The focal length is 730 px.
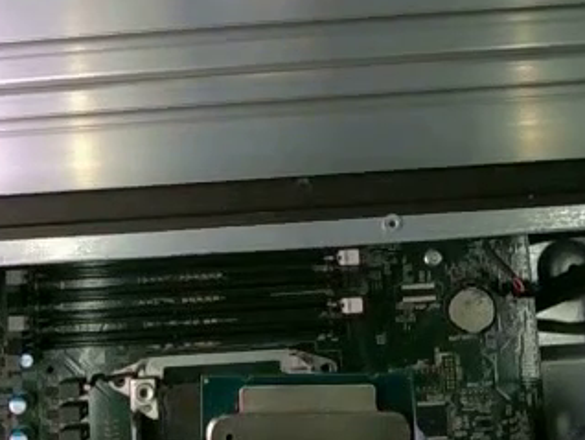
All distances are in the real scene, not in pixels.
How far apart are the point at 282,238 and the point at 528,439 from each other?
0.20 m

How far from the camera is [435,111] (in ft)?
1.22

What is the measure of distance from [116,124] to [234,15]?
8.3cm

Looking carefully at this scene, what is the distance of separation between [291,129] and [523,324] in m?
0.14

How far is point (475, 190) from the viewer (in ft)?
0.62

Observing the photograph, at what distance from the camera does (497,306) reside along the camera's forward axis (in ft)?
1.11

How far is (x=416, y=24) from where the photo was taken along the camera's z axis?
37.1cm

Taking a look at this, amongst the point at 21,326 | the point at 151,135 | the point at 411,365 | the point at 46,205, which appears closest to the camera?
the point at 46,205

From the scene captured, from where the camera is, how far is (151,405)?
13.06 inches

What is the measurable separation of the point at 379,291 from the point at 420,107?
98mm

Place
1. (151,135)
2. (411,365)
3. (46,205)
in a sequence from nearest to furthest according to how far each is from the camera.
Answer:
(46,205), (411,365), (151,135)

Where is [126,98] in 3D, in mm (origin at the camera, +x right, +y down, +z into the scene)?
(-86, -63, 368)

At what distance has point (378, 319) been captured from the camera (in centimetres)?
33.8

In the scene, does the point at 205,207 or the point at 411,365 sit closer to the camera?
the point at 205,207

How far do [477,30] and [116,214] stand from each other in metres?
0.25

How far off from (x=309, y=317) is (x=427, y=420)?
0.228 ft

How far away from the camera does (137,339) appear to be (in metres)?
0.33

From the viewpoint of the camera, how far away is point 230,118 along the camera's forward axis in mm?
369

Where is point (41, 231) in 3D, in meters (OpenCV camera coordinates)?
(-0.065, 0.003, 0.188)

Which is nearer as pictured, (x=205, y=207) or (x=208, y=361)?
(x=205, y=207)

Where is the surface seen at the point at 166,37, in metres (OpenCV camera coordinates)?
(-0.065, -0.094, 0.369)

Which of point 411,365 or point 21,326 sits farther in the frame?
point 411,365

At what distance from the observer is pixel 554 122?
1.221 ft
